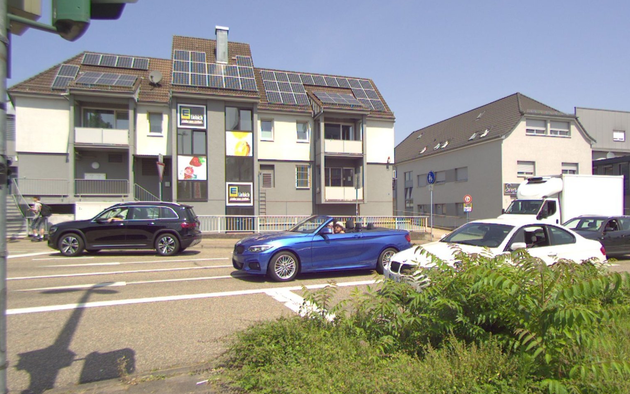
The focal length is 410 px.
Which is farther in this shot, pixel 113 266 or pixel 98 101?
pixel 98 101

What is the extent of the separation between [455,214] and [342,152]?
54.2 ft

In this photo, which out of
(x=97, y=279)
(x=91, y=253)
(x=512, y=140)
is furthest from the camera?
(x=512, y=140)

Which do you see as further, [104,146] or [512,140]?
[512,140]

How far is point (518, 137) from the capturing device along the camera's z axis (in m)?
34.2

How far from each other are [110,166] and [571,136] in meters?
37.0

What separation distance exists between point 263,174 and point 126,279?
2049cm

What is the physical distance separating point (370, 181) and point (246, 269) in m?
21.7

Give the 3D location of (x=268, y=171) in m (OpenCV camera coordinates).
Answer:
(-3.22, -1.71, 28.17)

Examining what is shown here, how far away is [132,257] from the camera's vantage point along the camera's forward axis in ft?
37.6

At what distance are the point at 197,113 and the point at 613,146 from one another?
4820 centimetres

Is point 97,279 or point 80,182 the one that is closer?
point 97,279

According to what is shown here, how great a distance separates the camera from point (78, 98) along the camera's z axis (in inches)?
974

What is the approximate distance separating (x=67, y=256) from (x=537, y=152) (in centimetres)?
3528

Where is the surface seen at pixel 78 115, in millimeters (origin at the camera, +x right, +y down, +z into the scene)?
(-14198, -4699, 24860)

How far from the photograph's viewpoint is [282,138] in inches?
1111

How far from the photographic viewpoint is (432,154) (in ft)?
141

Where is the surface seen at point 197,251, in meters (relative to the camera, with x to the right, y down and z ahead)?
(-3.76, 1.70, 13.12)

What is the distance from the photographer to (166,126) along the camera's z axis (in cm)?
2603

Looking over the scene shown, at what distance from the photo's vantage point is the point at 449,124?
1780 inches

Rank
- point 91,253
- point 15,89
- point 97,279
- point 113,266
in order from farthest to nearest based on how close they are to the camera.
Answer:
point 15,89 → point 91,253 → point 113,266 → point 97,279

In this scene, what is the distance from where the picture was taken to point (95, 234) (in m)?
12.6

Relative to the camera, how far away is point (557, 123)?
35843 millimetres
